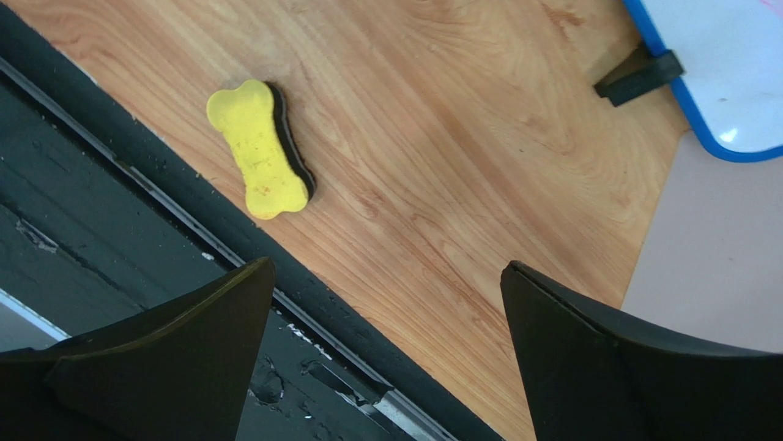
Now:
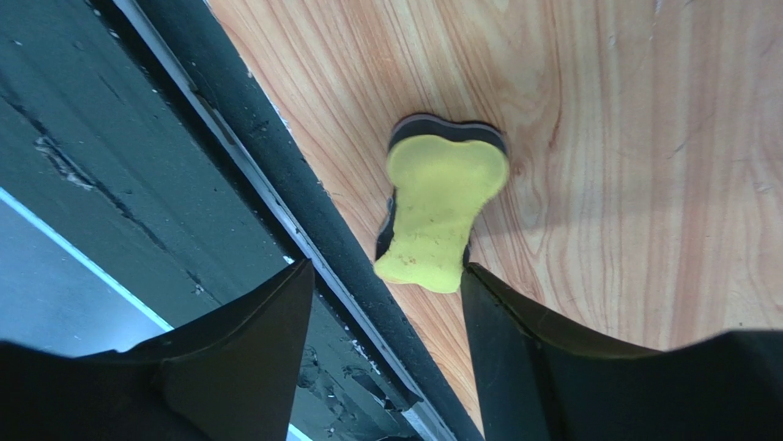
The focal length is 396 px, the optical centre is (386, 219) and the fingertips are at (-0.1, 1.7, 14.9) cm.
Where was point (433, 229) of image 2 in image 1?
[261, 155]
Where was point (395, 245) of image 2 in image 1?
[244, 178]
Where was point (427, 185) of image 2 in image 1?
[238, 123]
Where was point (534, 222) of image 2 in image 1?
[337, 136]
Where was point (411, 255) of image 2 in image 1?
[262, 184]
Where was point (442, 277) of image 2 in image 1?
[292, 193]
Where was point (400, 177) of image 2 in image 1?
[220, 124]
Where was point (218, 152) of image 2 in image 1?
[134, 186]
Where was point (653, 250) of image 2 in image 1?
[418, 120]
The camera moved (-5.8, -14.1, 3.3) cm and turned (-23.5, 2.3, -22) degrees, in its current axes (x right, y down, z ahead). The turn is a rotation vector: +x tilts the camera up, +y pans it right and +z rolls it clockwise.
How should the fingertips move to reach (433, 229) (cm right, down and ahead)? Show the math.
In image 1: (261, 155)
Lens distortion: small
Corrected for the turn = (261, 155) rotated by (23.5, -2.3, 22) degrees = (292, -93)
Disparity in y = -93 - 229 = -322 px
Pixels from centre = -93 - 219 = -312 px
Depth = (focal length * move down - pixels from centre * move ahead) / disparity = (396 * (-14.1) - (-312) * 3.3) / (-322) = (-5583.6 - (-1029.6)) / (-322) = -4554 / (-322) = 14.1 cm
Right of the camera = (x - centre x) * depth / focal length = (433 - 386) * 14.1 / 396 = 1.7 cm
Down from the camera = (y - centre y) * depth / focal length = (229 - 219) * 14.1 / 396 = 0.4 cm
Offset = (right, down, depth) - fingertips = (1.7, 0.4, 14.1) - (-0.1, 1.7, 14.9) = (1.8, -1.3, -0.8) cm
Between the fingers? maybe
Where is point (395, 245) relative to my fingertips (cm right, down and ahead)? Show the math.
In image 1: (244, 178)
Lens distortion: small
Corrected for the turn = (244, 178) rotated by (23.5, -2.3, 22) degrees = (265, -70)
Disparity in y = -70 - 245 = -315 px
Pixels from centre = -70 - 219 = -289 px
Depth = (focal length * move down - pixels from centre * move ahead) / disparity = (396 * (-14.1) - (-289) * 3.3) / (-315) = (-5583.6 - (-953.7)) / (-315) = -4629.9 / (-315) = 14.7 cm
Right of the camera = (x - centre x) * depth / focal length = (395 - 386) * 14.7 / 396 = 0.3 cm
Down from the camera = (y - centre y) * depth / focal length = (245 - 219) * 14.7 / 396 = 1.0 cm
Offset = (right, down, depth) - fingertips = (0.3, 1.0, 14.7) - (-0.1, 1.7, 14.9) = (0.4, -0.7, -0.2) cm
Between the fingers? yes
